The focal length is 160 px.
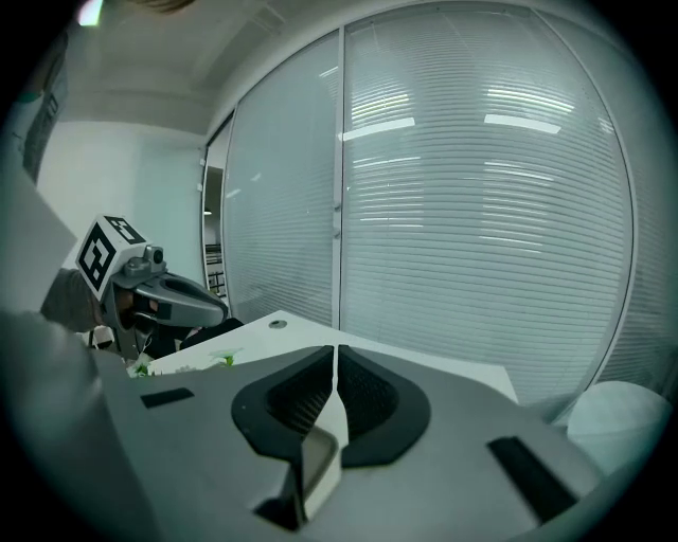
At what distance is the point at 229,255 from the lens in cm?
111.1

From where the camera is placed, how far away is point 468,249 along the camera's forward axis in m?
0.378

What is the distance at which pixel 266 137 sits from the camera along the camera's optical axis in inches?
29.19

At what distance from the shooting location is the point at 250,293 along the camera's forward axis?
3.266ft

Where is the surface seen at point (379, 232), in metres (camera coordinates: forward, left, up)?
(0.514, -0.134, 0.118)

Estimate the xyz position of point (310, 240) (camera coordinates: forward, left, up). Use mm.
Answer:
(657, 117, 113)

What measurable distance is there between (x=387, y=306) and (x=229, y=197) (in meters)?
1.301

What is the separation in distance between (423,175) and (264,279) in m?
0.900

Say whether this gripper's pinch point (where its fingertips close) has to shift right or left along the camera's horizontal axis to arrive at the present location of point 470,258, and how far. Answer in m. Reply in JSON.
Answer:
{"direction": "right", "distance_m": 0.380}

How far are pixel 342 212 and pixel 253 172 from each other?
0.709 metres

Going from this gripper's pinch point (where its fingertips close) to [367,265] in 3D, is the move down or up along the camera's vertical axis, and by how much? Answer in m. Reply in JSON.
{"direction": "up", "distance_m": 0.062}

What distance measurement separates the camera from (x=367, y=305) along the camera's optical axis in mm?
579

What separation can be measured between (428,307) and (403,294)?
0.091m

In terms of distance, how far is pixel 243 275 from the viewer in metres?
1.018

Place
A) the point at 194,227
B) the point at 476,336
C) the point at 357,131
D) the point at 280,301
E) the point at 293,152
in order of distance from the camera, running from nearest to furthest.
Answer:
1. the point at 476,336
2. the point at 357,131
3. the point at 293,152
4. the point at 280,301
5. the point at 194,227

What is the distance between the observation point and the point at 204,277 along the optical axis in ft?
5.647

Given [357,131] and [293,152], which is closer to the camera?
[357,131]

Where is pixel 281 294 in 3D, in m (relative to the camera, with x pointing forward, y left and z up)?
(0.814, 0.305, -0.143)

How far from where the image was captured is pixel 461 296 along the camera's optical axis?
403 mm

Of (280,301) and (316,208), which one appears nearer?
(316,208)

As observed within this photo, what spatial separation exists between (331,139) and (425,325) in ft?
2.541

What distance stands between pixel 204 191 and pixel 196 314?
7.565 ft

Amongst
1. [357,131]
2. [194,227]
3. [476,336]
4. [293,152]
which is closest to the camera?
[476,336]

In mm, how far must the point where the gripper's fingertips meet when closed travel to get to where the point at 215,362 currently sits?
414

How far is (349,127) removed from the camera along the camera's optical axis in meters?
0.498

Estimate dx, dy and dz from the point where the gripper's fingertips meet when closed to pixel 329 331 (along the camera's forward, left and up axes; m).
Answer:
(0.414, 0.024, -0.164)
